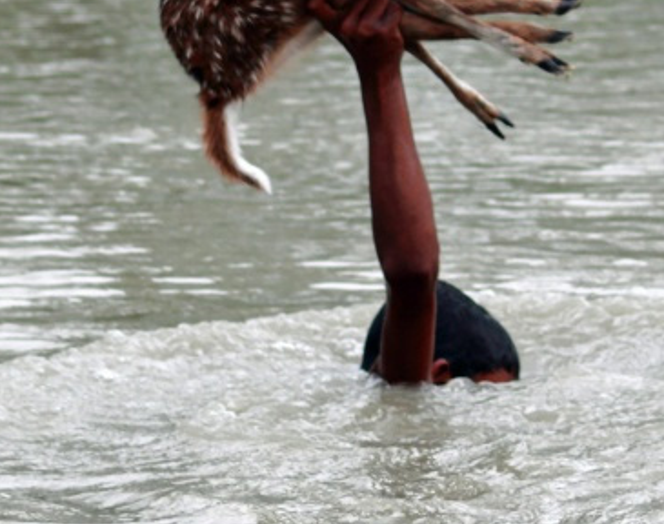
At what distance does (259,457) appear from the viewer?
5013 mm

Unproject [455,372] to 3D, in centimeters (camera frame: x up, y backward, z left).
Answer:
(-29, -562, -33)

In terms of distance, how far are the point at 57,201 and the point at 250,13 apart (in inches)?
122

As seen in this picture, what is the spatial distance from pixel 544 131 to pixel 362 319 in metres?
3.08

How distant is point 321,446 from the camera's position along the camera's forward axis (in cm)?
510

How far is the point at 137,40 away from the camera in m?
12.5

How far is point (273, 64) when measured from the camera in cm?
526

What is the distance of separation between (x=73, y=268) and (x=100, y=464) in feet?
6.97

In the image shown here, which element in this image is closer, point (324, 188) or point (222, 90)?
point (222, 90)

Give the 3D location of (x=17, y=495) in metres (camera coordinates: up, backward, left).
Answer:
(-0.53, -4.81, 0.71)

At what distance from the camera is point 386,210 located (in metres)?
5.25

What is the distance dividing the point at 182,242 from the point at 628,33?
5183 millimetres

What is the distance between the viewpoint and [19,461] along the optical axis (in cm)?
510

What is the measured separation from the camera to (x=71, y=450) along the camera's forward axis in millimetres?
5182

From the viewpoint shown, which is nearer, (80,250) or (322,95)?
(80,250)

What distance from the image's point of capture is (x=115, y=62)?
1172 cm

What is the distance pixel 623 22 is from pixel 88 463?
790 centimetres

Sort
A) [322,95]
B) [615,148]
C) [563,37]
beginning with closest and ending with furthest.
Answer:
[563,37], [615,148], [322,95]

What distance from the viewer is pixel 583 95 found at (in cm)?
1012

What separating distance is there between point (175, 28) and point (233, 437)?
102 centimetres

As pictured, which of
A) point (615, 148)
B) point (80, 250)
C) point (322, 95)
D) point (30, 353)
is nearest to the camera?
point (30, 353)

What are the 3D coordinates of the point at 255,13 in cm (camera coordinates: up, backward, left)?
(61, -517, 19)

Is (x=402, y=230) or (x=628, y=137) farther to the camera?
(x=628, y=137)
